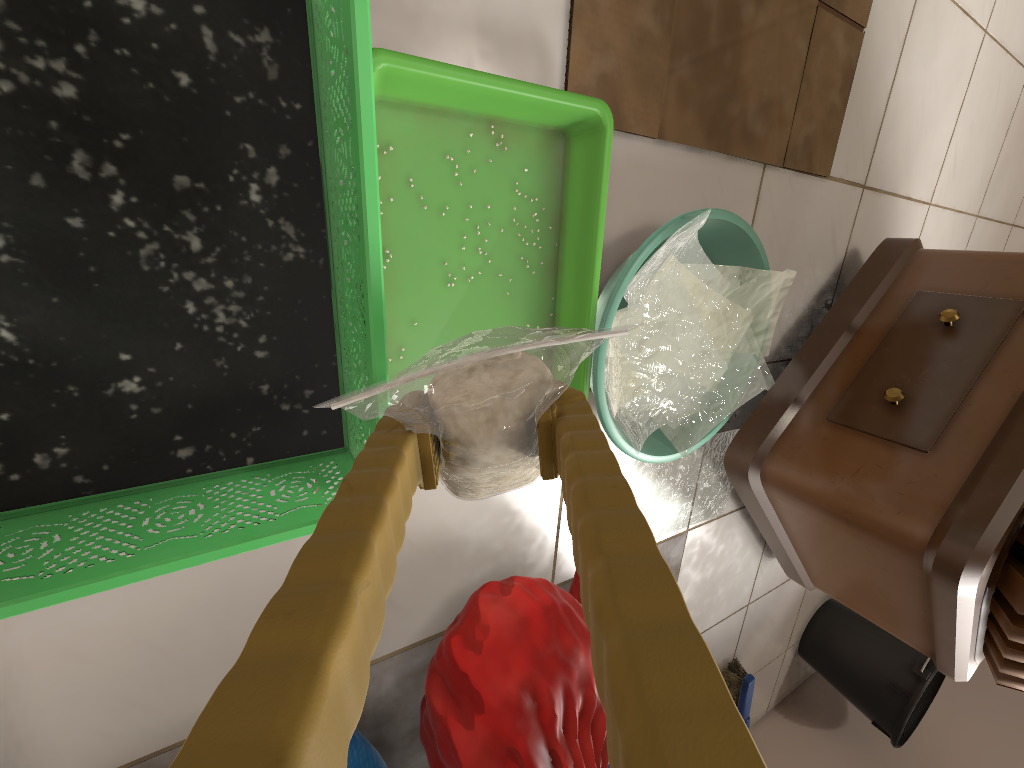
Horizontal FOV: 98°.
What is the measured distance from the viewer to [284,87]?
1.044ft

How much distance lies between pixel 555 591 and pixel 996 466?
52.0cm

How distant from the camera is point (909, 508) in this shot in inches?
20.95

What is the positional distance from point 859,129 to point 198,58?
889mm

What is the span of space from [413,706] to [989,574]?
702 millimetres

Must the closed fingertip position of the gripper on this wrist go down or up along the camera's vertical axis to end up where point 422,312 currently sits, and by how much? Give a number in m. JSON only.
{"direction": "up", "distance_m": 0.090}

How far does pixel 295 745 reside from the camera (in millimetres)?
67

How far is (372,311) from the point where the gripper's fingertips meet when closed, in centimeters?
12.9

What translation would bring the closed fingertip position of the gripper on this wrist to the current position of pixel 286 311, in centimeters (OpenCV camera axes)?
(-17.0, -8.1, 12.8)

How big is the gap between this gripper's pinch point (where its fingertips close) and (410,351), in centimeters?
21.9

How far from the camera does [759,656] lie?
3.884 ft

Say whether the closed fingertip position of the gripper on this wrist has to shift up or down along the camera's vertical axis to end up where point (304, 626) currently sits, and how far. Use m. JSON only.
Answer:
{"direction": "down", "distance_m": 0.025}

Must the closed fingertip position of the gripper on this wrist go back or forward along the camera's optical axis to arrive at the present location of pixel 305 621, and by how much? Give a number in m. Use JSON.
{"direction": "back", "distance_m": 0.145}

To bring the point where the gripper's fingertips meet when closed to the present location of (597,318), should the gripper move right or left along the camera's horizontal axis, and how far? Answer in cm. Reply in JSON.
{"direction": "right", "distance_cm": 11.1}

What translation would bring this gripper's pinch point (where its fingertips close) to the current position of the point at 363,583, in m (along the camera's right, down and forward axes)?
(-0.023, 0.025, -0.127)

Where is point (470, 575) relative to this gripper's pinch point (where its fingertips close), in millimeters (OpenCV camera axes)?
(-39, 217, 324)

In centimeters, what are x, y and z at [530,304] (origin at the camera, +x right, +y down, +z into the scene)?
(2.0, -8.6, 48.2)

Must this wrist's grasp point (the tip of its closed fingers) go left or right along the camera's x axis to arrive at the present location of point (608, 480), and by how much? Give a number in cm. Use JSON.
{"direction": "right", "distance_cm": 4.2}

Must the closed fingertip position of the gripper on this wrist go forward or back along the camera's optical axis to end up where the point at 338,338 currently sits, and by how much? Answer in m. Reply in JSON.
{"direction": "forward", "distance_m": 0.153}

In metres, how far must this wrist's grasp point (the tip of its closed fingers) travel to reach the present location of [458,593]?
0.41
